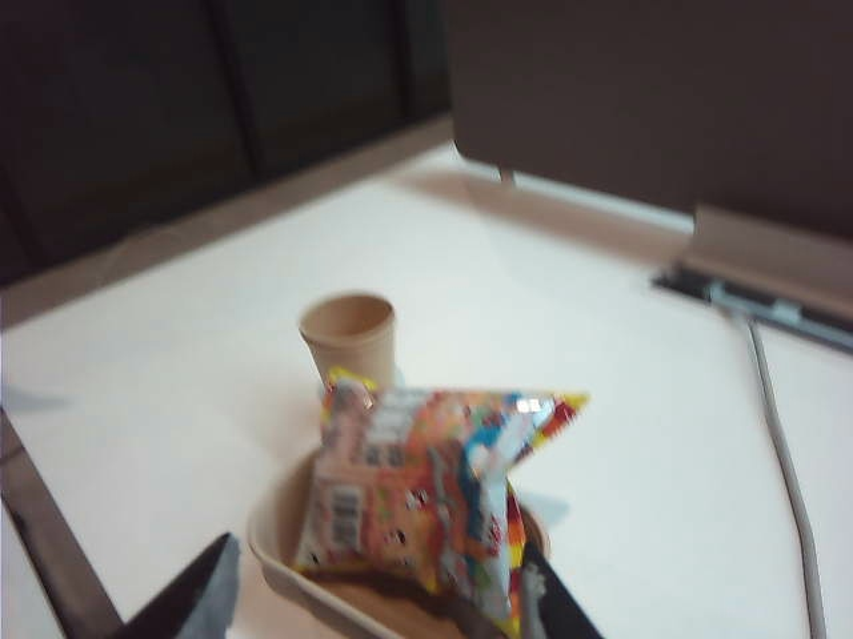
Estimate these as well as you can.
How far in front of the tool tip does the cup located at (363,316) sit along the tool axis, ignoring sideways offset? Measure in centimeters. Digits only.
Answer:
38
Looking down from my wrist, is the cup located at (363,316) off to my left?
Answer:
Yes
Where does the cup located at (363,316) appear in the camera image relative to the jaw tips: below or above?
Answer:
Above
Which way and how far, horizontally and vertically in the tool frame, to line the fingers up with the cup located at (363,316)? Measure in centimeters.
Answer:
6 to the left, 19 down
